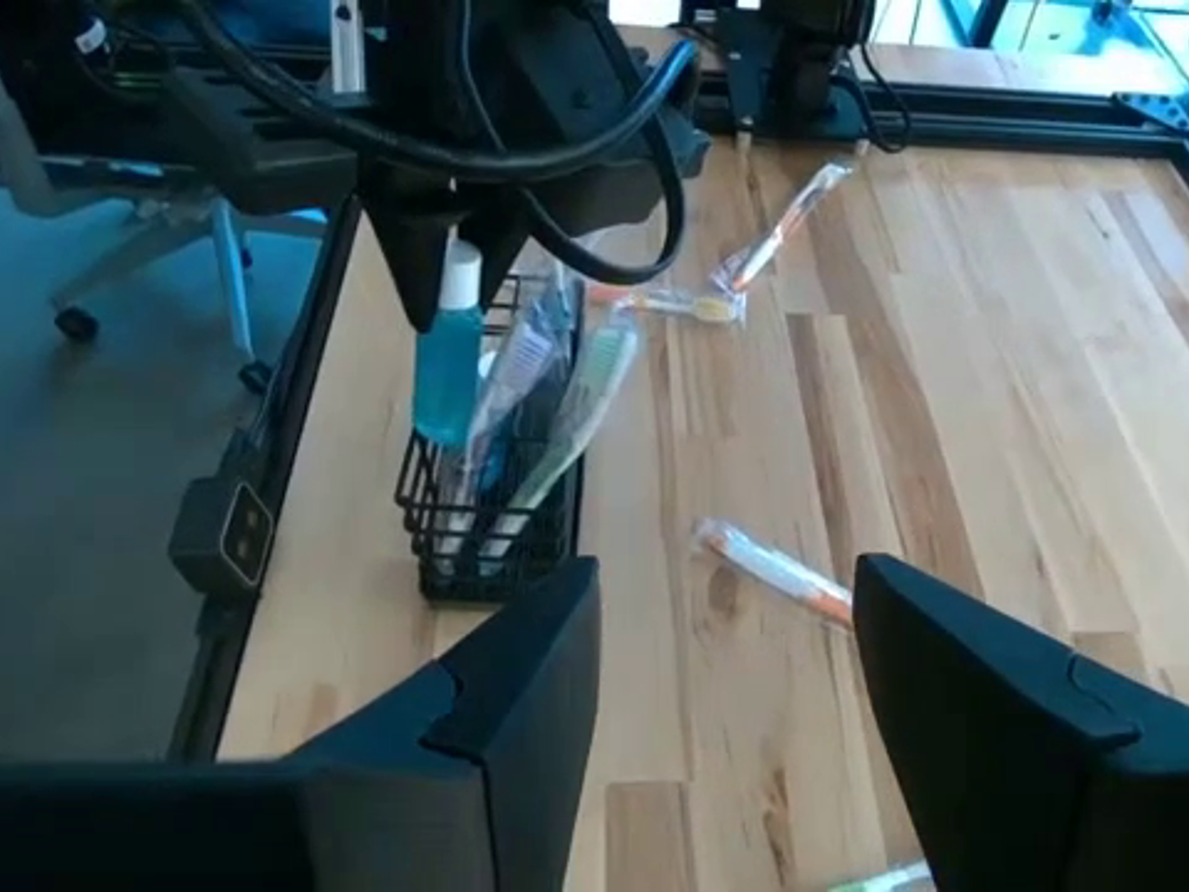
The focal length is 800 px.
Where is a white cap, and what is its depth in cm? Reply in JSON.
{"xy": [464, 261], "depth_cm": 31.3}
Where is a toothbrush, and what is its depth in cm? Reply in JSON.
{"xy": [608, 358], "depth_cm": 31.2}
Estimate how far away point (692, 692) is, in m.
0.413
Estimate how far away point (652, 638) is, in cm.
42.9
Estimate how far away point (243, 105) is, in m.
0.219
